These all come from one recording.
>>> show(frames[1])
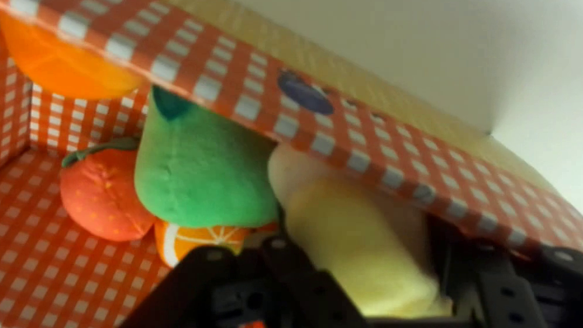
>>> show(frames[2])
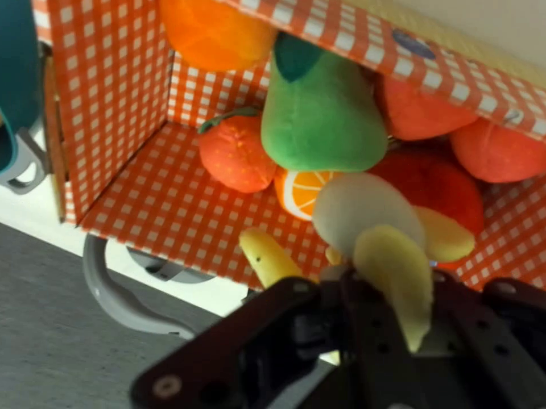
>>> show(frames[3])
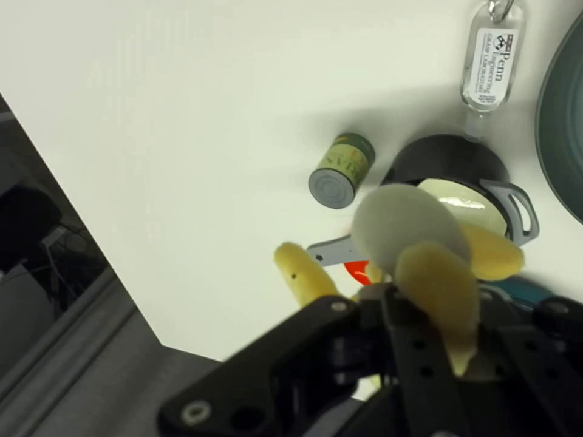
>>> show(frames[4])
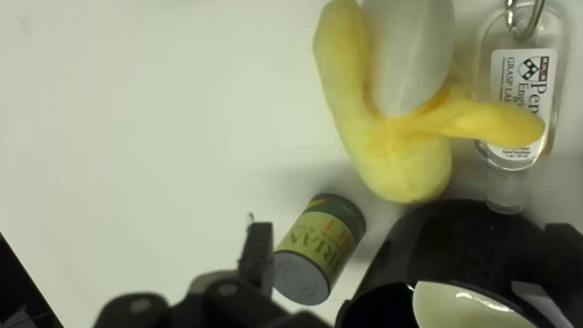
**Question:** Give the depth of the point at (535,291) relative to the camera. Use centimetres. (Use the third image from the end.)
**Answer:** About 11.4 cm

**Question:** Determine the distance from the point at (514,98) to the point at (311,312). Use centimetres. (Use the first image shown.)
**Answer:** About 15.0 cm

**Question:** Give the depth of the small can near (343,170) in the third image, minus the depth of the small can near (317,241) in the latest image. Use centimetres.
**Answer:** 7.6 cm

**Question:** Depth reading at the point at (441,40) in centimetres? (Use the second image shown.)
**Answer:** About 17.8 cm

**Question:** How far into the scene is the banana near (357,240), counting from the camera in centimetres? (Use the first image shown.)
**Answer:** About 13.0 cm

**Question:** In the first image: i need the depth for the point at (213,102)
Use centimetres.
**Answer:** About 9.6 cm

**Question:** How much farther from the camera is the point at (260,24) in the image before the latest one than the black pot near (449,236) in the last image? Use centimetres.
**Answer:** 12.6 cm

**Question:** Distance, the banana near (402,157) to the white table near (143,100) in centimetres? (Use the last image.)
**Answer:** About 21.1 cm

